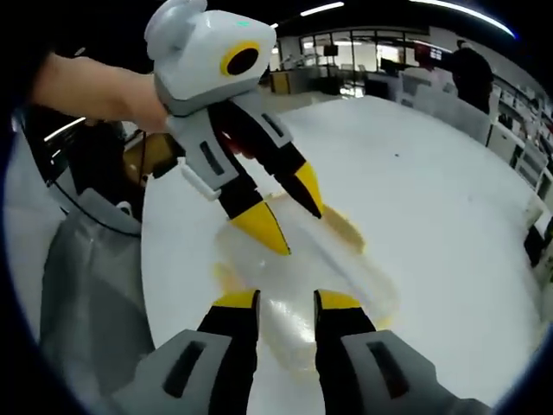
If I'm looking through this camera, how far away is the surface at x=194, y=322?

approx. 181 mm

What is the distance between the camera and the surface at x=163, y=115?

approx. 104 mm

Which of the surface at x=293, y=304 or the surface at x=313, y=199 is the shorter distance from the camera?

the surface at x=313, y=199

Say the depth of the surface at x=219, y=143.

approx. 117 mm

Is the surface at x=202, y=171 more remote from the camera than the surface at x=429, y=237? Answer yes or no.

no

